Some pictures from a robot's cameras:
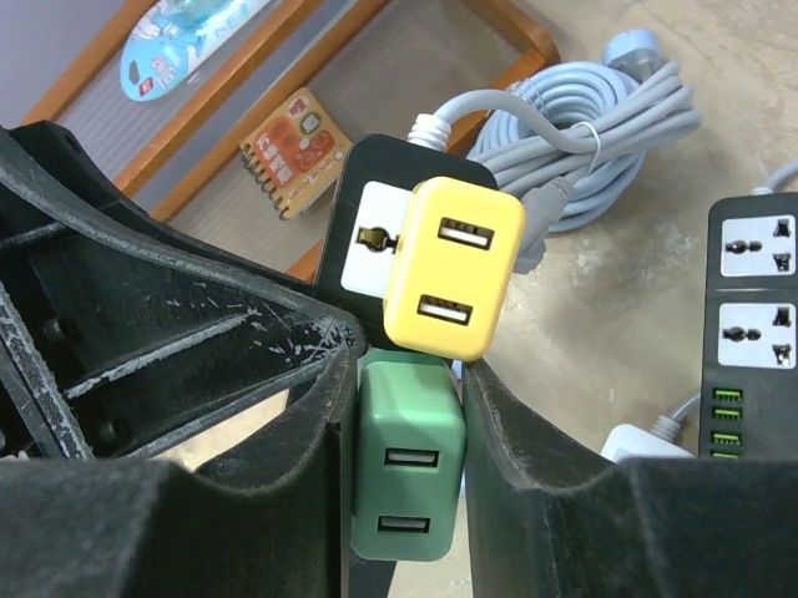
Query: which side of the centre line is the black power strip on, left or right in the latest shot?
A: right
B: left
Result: A
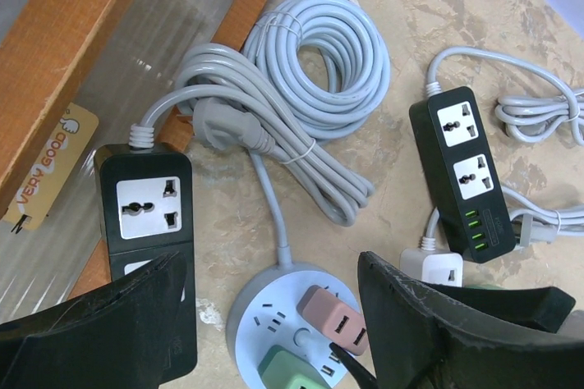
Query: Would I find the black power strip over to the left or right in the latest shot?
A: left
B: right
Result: B
